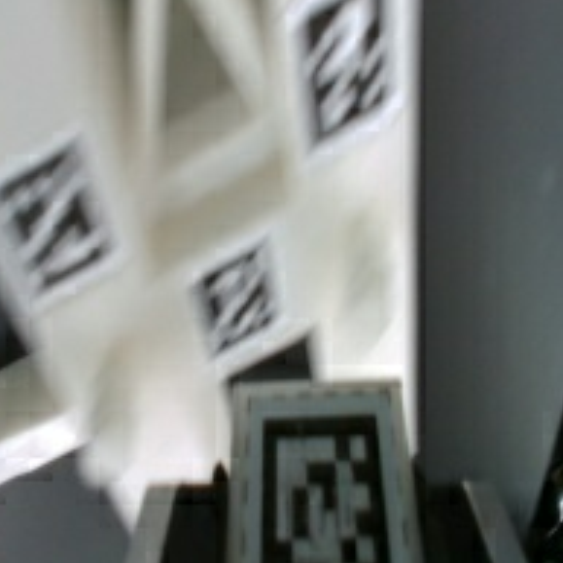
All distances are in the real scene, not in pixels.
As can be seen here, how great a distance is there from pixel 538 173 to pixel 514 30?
7.1 cm

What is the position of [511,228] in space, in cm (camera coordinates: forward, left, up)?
(30.7, -15.4, 2.0)

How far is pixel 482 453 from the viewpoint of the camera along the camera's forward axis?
1.370ft

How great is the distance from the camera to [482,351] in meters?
0.353

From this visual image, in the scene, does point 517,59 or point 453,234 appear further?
point 453,234

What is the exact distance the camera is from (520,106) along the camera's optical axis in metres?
0.267

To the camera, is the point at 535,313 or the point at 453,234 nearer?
the point at 453,234

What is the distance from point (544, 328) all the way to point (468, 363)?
0.202 ft

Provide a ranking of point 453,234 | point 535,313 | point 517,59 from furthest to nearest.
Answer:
point 535,313 > point 453,234 > point 517,59

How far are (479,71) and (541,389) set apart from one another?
214 mm

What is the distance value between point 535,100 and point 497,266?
0.243 feet

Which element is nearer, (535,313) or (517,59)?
(517,59)

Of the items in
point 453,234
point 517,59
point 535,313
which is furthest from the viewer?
point 535,313

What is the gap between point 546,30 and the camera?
0.249 m

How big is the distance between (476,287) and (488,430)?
4.57 inches

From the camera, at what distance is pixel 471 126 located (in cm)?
26.3

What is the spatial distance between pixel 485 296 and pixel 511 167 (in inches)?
2.48

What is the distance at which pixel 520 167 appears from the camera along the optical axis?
0.286m

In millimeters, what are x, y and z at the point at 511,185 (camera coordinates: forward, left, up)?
(290, -146, 34)

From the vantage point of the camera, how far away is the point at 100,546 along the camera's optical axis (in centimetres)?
37.1

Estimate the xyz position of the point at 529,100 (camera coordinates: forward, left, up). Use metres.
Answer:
(0.266, -0.145, 0.059)

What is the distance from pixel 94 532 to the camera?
361mm

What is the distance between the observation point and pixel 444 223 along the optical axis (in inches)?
11.42
